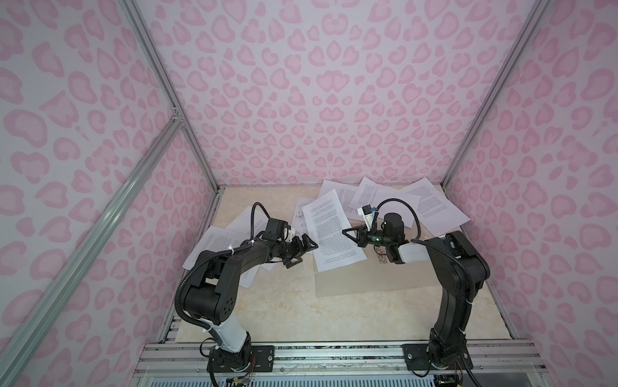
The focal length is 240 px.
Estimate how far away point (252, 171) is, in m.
1.205
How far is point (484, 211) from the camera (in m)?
0.997
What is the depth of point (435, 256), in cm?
56.3
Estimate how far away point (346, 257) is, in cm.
96.1
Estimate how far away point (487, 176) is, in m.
0.977
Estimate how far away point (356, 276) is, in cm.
93.4
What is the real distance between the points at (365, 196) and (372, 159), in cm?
17.8
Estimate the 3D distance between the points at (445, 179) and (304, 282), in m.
0.875
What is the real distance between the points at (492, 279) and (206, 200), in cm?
131.8
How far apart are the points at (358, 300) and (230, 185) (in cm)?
85.6
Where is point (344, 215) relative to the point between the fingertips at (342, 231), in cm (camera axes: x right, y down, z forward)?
0.5, -6.2, -1.8
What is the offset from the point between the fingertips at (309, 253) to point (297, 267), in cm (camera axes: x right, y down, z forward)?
-4.6, 5.9, 1.2
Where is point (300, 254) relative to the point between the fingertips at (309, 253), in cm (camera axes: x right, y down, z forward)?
-2.9, -1.4, -9.3
